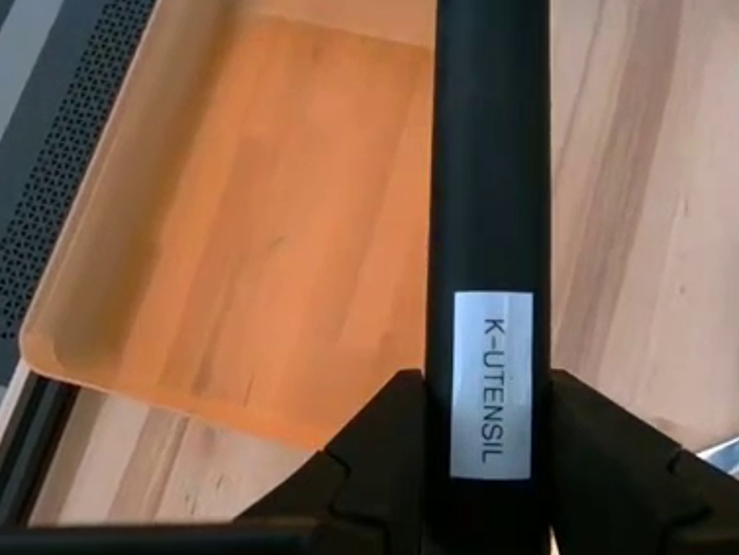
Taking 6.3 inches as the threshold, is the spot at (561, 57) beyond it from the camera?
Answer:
yes
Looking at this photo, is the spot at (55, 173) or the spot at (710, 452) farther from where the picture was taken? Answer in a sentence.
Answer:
Between the spot at (55, 173) and the spot at (710, 452), the more distant from the lens is the spot at (55, 173).
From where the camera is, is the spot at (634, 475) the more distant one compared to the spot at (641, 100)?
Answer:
no
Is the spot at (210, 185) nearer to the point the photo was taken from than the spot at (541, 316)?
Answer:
no
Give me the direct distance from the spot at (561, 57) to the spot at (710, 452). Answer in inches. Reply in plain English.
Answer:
Straight-line distance, the spot at (561, 57) to the spot at (710, 452): 9.5 inches.
